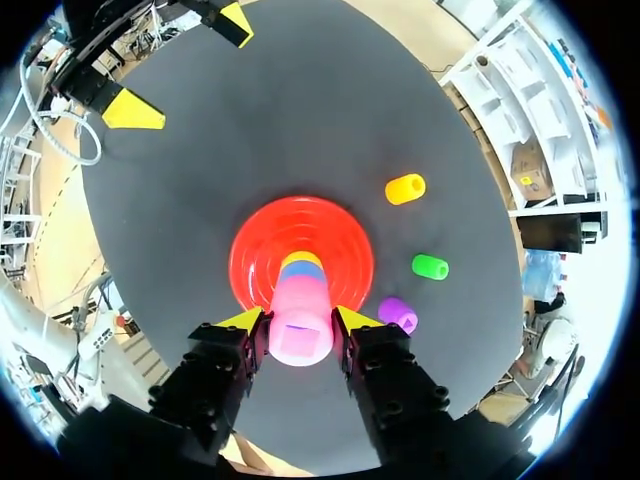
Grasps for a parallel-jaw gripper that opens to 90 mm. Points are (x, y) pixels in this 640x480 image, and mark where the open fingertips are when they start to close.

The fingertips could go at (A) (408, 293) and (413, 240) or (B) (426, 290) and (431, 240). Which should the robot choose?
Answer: B

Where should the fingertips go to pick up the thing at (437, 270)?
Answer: [[422, 283], [431, 248]]

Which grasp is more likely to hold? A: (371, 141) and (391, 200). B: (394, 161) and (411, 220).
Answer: B

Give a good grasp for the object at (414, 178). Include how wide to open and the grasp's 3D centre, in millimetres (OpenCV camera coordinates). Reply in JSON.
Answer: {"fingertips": [[395, 171], [409, 209]], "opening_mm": 49, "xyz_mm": [115, -52, 233]}

